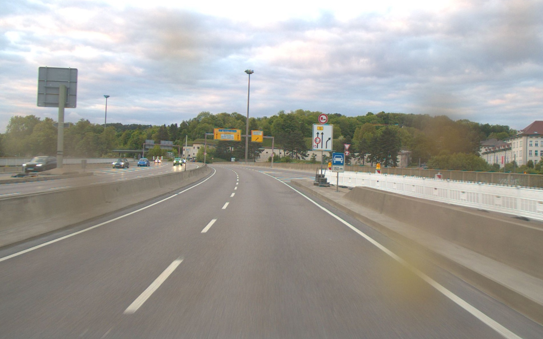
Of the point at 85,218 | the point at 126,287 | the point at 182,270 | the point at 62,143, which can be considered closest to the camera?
the point at 126,287

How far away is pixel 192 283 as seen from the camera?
6.57 meters

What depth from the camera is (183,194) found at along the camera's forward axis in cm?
2512

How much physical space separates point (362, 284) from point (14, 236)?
7.03 m

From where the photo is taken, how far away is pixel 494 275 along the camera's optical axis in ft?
20.0

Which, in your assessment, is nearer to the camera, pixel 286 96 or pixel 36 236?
pixel 36 236

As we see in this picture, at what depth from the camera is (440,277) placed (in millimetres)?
6867

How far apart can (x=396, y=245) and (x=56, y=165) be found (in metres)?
35.0

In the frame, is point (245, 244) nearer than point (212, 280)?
No

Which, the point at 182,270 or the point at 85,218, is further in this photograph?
the point at 85,218

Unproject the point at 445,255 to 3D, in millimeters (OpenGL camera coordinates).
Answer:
(2742, -1292, -7701)

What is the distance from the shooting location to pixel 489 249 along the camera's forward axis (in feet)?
24.8

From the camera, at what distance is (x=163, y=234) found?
1101 centimetres

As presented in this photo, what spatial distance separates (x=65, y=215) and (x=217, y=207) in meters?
6.14

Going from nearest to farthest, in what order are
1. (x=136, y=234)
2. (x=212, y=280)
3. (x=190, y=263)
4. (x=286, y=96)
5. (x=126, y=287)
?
1. (x=126, y=287)
2. (x=212, y=280)
3. (x=190, y=263)
4. (x=136, y=234)
5. (x=286, y=96)

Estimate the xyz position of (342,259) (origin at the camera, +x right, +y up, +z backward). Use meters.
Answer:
(1.18, -1.42, -8.16)

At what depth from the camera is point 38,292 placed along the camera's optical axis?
6.05m

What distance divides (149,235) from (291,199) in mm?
11948

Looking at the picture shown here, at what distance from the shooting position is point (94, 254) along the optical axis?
8449mm

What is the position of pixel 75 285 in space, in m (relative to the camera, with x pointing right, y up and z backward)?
(-2.49, -1.41, -6.34)

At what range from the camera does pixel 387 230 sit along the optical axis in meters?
11.2

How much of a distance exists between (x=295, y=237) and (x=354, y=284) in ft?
14.0

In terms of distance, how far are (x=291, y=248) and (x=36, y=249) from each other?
15.3 ft
